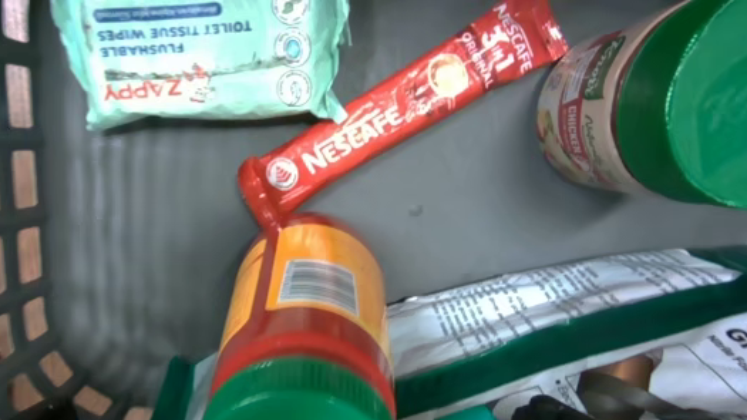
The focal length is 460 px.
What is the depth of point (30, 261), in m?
0.212
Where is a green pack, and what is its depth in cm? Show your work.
Pixel: (232, 59)
Edges: (70, 64), (337, 64)
Size in the image = 337 - 70 = 267 px
True size ≈ 10.9 cm
Depth = focal length · true size / size in the image = 460 · 10.9 / 267 = 18.8 cm
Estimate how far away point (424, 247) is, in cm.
22.7
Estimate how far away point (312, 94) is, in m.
0.187
